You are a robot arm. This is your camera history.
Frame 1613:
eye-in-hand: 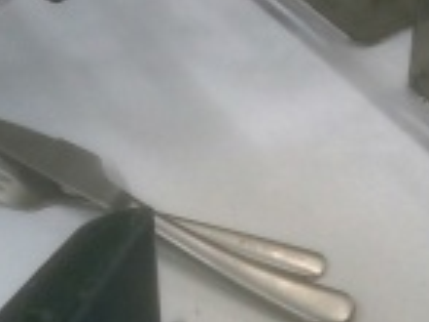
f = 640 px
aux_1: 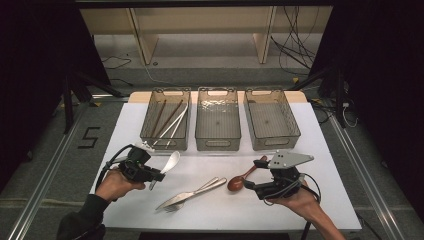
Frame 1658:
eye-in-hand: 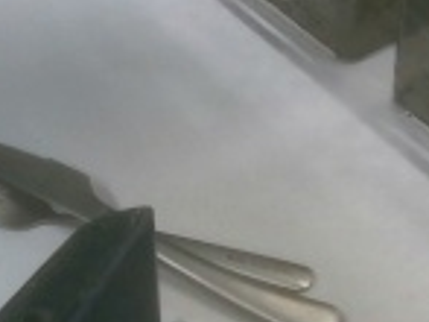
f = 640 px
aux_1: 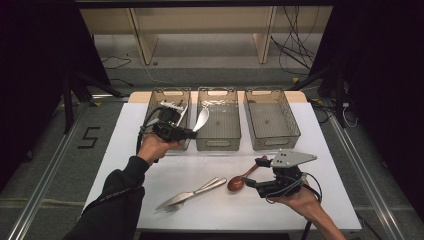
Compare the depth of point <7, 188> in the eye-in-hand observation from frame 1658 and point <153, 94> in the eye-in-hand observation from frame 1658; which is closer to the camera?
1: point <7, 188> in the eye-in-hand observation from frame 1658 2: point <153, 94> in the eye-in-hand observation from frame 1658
1

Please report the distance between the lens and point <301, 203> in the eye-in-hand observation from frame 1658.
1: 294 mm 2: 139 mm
1

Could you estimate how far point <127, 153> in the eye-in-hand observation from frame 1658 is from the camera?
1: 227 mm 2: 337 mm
2

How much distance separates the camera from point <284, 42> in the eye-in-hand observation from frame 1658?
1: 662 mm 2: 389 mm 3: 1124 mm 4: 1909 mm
2

